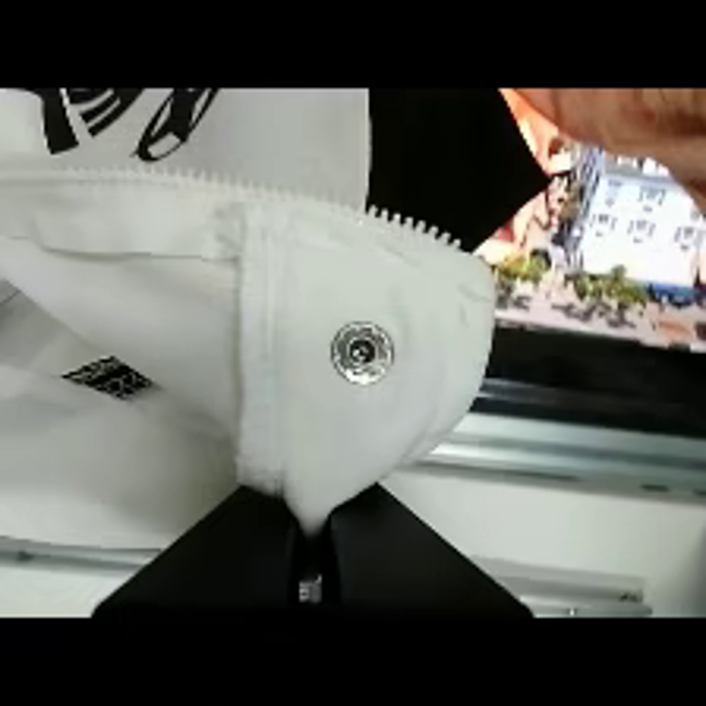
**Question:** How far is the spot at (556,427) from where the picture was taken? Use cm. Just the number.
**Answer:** 45.8

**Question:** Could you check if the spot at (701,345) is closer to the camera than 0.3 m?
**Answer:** Nope

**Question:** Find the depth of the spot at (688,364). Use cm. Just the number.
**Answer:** 44.4

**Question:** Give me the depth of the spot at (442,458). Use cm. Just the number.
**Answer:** 46.6

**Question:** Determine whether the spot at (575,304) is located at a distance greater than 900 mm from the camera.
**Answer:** Nope

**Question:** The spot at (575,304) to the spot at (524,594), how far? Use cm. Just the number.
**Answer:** 20.4

